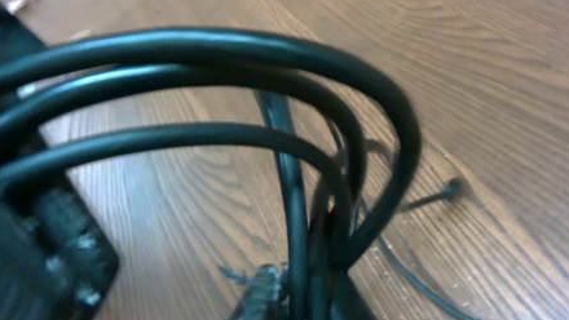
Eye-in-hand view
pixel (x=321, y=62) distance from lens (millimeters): 70
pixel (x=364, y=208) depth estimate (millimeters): 338
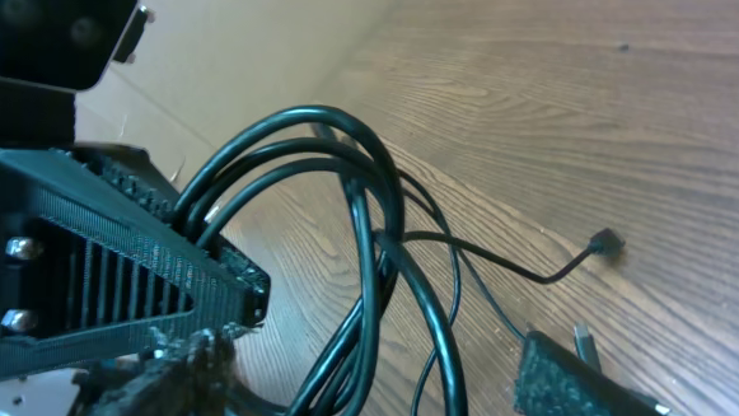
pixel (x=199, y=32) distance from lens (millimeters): 796
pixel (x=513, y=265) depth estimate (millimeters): 354
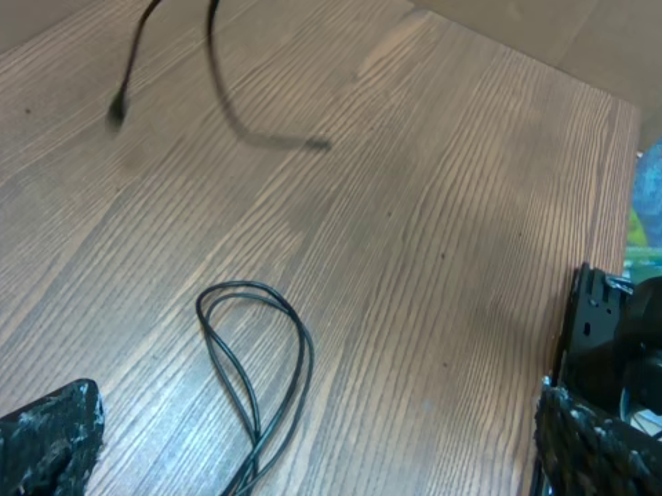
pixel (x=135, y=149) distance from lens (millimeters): 512
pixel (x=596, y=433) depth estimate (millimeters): 76
